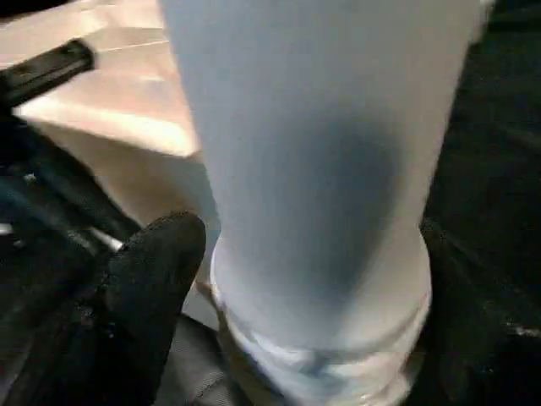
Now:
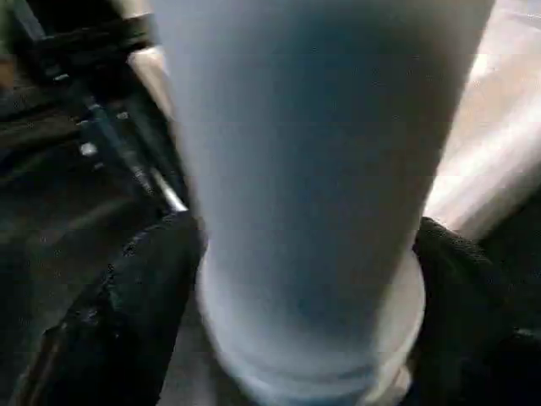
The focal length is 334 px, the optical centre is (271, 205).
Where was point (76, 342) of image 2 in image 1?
on the gripper
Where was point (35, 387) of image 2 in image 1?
on the gripper
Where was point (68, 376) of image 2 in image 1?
on the gripper
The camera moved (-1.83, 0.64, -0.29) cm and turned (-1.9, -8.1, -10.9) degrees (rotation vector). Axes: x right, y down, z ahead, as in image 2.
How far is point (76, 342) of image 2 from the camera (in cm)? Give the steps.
In image 1: it moves with the camera, so can't triangulate
Estimated depth ≈ 5.3 cm
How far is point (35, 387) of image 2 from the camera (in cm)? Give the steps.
In image 1: it moves with the camera, so can't triangulate
Estimated depth ≈ 4.9 cm
